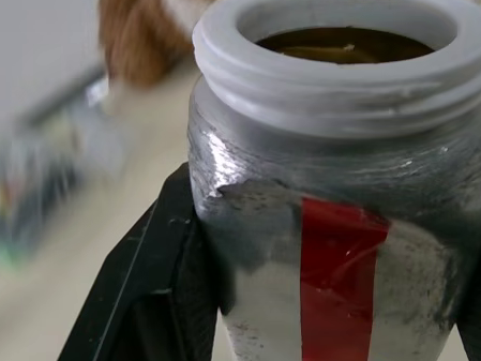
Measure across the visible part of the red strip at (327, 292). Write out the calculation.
Real size ≈ 1.1 cm
Edges: (300, 292), (372, 293)
Size in pixels = sqrt((372 - 300)^2 + (293 - 292)^2) = 72 px
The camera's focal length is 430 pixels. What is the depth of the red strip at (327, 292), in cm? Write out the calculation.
Distance = focal length * real size / size in pixels = 430 * 1.1 / 72 = 6.6 cm
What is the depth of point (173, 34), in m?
0.376
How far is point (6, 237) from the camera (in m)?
0.305
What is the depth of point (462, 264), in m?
0.065
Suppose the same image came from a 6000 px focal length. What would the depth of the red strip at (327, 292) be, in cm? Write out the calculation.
Distance = focal length * real size / size in pixels = 6000 * 1.1 / 72 = 91.7 cm
